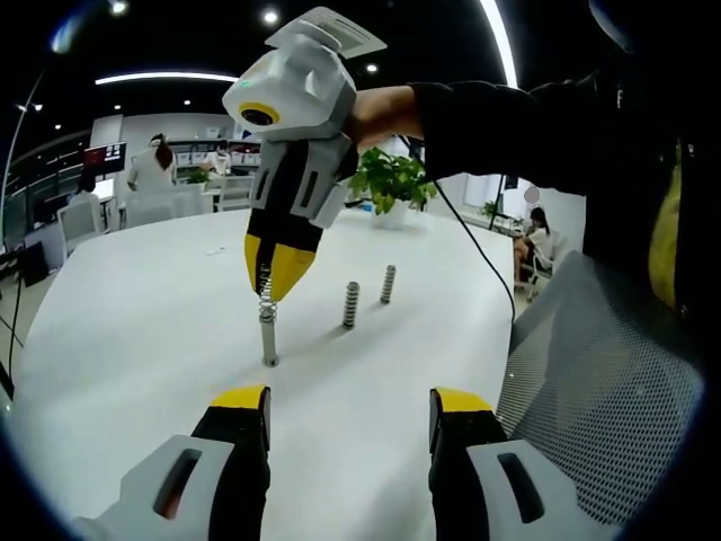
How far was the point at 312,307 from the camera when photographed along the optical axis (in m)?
0.327

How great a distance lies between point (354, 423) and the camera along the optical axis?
0.545 ft

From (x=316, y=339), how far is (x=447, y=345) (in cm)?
16.2

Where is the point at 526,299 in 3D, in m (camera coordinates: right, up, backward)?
(2.132, -0.248, -2.414)

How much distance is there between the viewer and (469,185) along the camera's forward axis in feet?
14.838

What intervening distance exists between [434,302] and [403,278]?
0.098 m

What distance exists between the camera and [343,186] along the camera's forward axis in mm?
155

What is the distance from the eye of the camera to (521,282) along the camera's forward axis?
2470 millimetres

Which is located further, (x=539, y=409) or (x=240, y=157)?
(x=240, y=157)

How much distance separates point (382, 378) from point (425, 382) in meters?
0.044

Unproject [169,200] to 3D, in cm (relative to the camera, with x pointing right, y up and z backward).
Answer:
(-94.8, 40.4, -88.9)

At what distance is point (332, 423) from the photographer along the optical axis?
0.163 m

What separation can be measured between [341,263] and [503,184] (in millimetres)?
2909

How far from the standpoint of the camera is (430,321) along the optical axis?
32.7 cm

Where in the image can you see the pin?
[269,338]

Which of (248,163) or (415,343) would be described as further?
(248,163)

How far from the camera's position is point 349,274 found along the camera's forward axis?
17.81 inches

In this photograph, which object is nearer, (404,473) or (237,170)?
(404,473)
